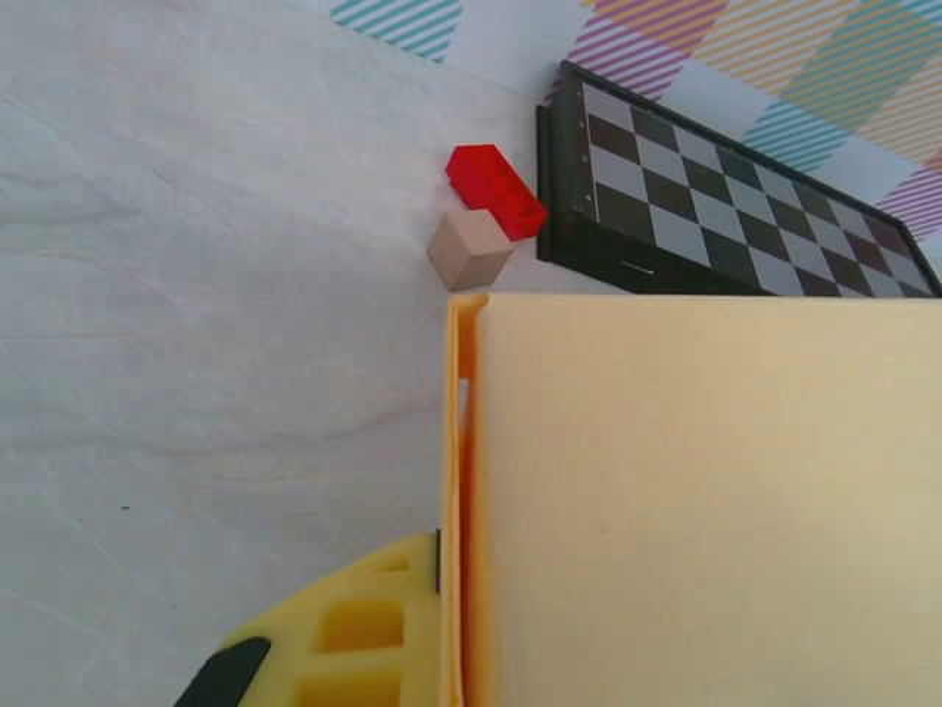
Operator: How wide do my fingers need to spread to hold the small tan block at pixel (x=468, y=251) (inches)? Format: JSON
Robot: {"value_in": 1.6}
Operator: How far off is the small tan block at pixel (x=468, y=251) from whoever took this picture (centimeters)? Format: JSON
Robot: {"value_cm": 29.1}
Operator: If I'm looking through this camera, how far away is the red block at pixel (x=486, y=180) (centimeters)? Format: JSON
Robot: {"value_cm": 34.3}
